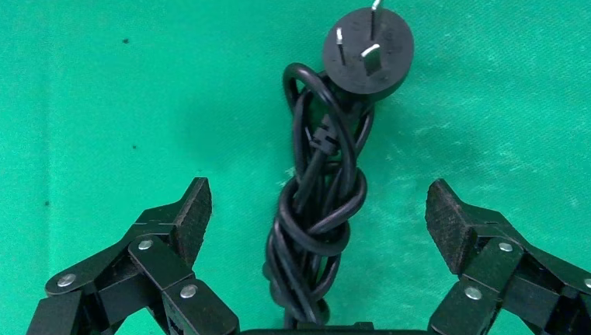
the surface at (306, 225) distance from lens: 6.1 in.
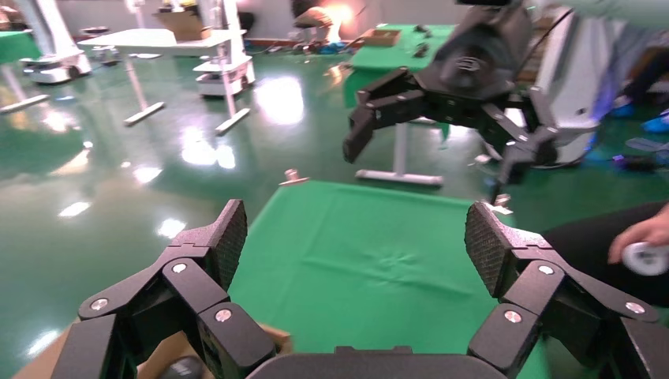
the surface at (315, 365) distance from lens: 2.7 in.
